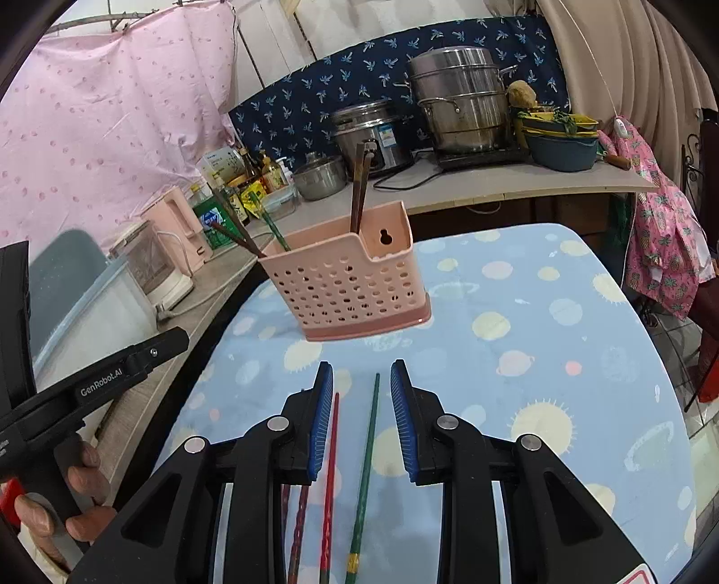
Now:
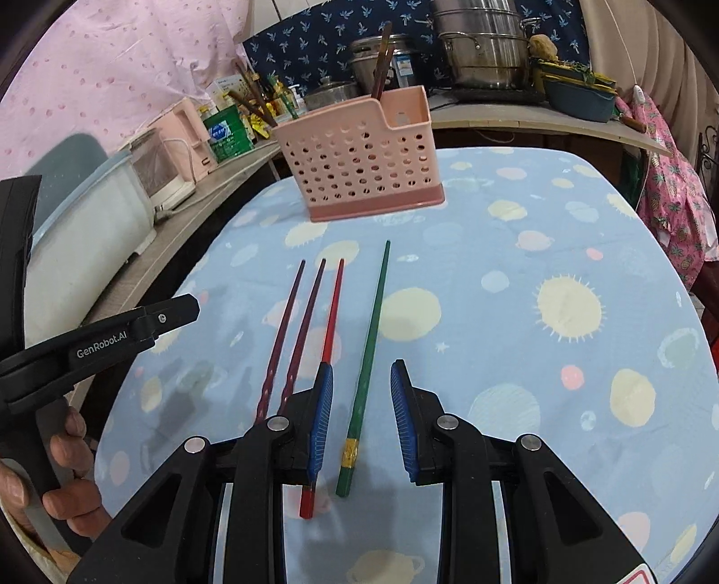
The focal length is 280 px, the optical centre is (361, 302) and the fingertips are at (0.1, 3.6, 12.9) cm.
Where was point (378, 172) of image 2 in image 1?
[364, 300]
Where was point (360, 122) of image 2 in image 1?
[342, 257]
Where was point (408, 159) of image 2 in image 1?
[392, 286]
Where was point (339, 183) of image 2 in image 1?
[329, 310]
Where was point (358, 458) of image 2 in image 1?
[359, 564]
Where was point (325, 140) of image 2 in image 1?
[311, 274]
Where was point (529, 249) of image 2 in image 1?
[508, 375]
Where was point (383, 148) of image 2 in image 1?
[367, 279]
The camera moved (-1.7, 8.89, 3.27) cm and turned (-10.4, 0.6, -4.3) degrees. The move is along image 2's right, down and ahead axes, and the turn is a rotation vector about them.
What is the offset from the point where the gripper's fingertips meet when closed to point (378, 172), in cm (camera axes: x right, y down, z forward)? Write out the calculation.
Same point in image 1: (364, 300)
Lens distortion: too large to triangulate
Estimated depth ≈ 30.1 cm
Right of the camera ≈ 1.9 cm
Down from the camera ≈ -15.1 cm
Offset = (right, down, depth) − fingertips = (1.9, -15.1, 30.1) − (0.1, 3.6, 12.9) = (1.8, -18.7, 17.2) cm
If I closed now, would that point be between the fingertips? no
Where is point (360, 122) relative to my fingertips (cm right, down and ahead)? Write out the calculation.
Same point in image 1: (342, 257)
Lens distortion: too large to triangulate
Estimated depth ≈ 25.8 cm
Right of the camera ≈ -0.1 cm
Down from the camera ≈ -19.5 cm
Offset = (right, down, depth) − fingertips = (-0.1, -19.5, 25.8) − (0.1, 3.6, 12.9) = (-0.2, -23.1, 12.9) cm
If I closed now, would that point be between the fingertips? no
